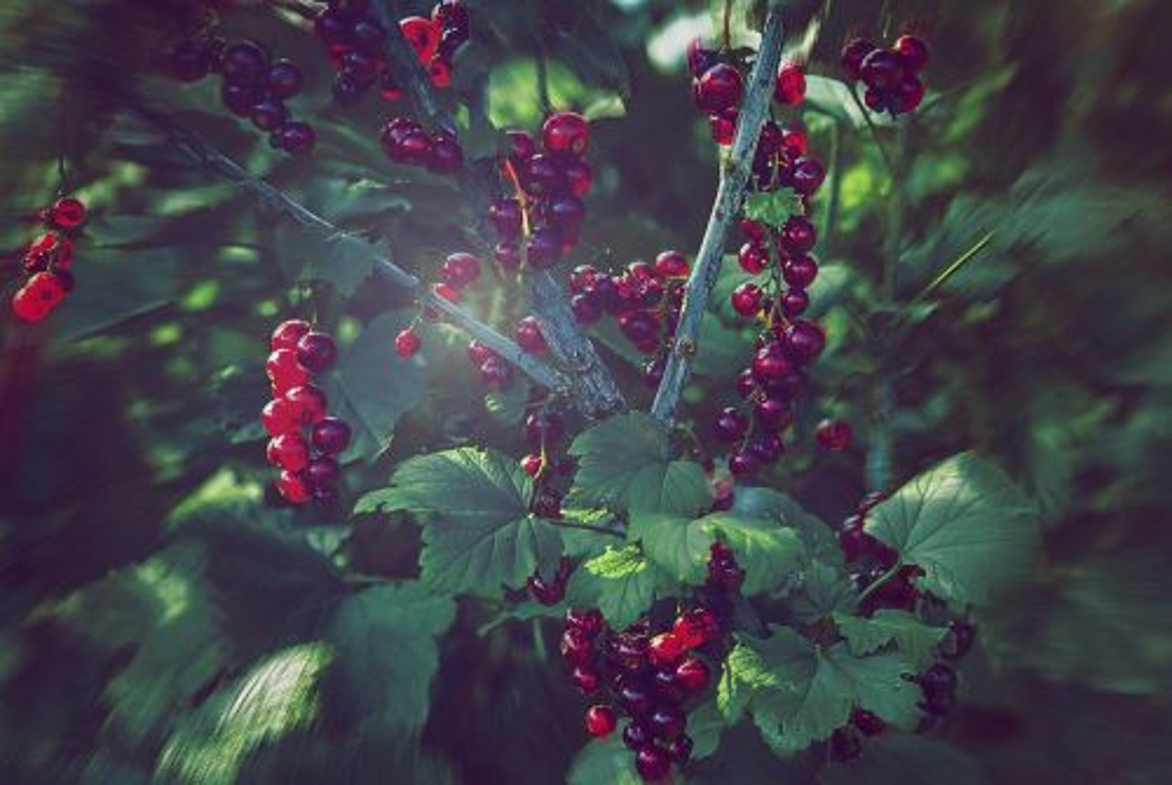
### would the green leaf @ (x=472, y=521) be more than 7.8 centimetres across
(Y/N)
N

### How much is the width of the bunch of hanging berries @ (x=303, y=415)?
roughly 2.2 centimetres

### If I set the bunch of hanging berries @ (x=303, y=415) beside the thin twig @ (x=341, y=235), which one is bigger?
the thin twig

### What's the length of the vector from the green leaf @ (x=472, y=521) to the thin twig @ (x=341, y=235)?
roughly 7.9 centimetres

